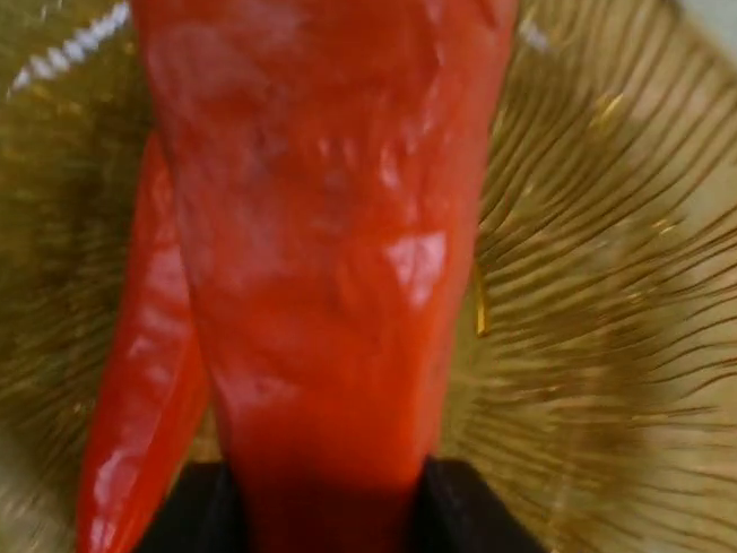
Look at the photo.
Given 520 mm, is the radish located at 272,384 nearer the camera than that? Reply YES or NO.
Not in frame.
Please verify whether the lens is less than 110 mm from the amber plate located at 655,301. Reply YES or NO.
NO.
